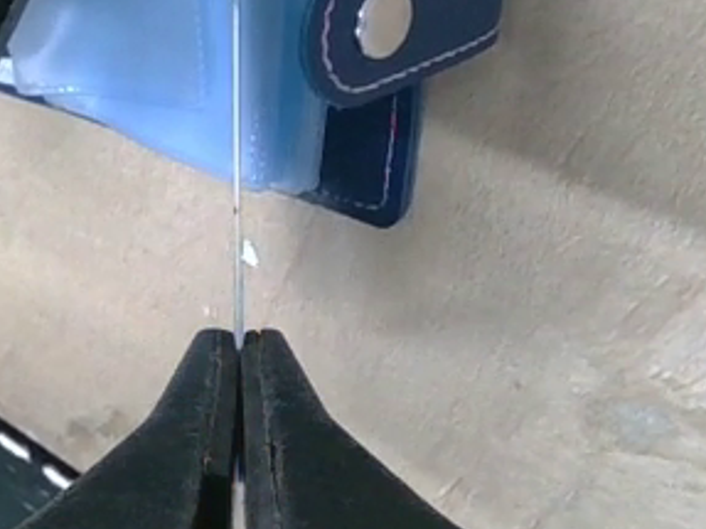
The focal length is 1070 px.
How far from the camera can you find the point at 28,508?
0.994 feet

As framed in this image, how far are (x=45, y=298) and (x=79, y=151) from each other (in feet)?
0.16

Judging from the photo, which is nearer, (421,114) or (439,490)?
(421,114)

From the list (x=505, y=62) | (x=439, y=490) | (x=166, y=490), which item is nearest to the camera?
(x=166, y=490)

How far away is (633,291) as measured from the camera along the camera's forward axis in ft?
0.59

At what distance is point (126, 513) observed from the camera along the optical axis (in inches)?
3.23

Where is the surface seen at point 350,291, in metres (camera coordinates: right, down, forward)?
(-0.001, 0.005, 0.210)

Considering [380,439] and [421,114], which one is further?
[380,439]

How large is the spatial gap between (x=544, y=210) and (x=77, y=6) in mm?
94

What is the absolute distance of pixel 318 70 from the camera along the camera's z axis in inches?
5.21

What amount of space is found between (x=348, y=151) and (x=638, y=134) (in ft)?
0.16

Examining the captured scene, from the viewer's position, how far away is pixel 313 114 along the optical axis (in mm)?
182

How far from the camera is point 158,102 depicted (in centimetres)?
19.5

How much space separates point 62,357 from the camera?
0.882 ft

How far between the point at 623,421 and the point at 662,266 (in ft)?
0.10

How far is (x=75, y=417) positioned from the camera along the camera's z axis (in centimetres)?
27.7

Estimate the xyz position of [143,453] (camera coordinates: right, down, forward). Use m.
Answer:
(-0.019, 0.017, 0.097)

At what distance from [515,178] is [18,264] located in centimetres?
13.8

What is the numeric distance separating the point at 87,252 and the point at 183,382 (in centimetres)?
13.5

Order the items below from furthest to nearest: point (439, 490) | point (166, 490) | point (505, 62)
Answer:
point (439, 490)
point (505, 62)
point (166, 490)

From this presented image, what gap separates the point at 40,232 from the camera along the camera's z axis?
9.89 inches

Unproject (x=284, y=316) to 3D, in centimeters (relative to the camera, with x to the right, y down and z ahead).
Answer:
(-1.5, 1.1, 22.2)

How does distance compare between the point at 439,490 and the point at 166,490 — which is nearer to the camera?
the point at 166,490
